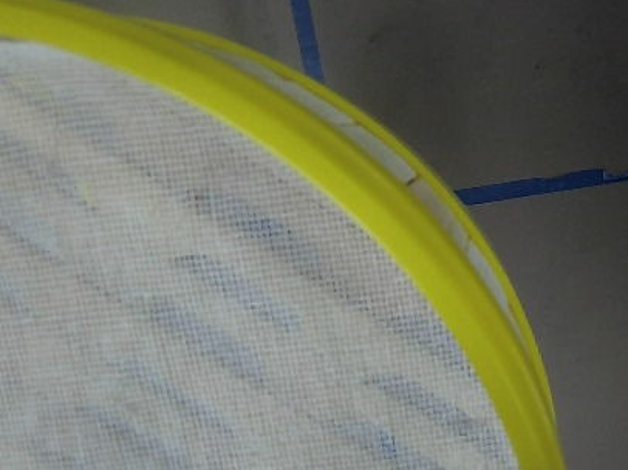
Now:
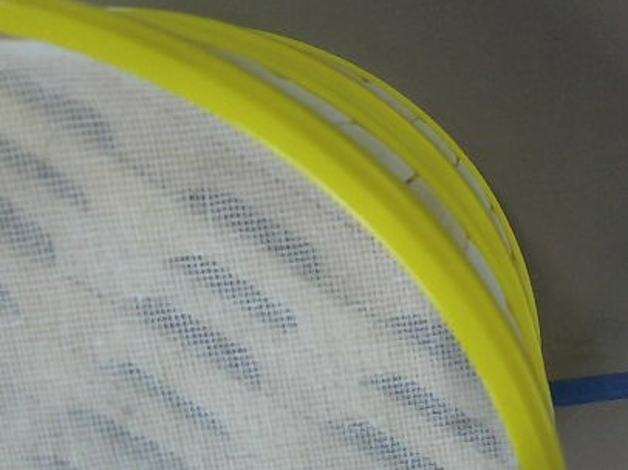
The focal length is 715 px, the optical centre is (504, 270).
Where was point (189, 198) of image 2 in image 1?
moved
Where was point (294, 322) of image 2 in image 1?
moved
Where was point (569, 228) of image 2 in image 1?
hidden
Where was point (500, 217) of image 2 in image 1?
hidden
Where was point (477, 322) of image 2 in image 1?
moved
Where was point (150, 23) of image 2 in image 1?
moved
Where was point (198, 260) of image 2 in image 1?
moved
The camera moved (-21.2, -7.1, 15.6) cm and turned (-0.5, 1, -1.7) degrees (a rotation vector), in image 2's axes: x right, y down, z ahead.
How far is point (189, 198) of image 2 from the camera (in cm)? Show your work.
Match in image 1: it moved, so can't triangulate
Depth by eye ~ 14.4 cm
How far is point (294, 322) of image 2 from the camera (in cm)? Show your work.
Match in image 1: it moved, so can't triangulate
Depth by eye ~ 15.1 cm
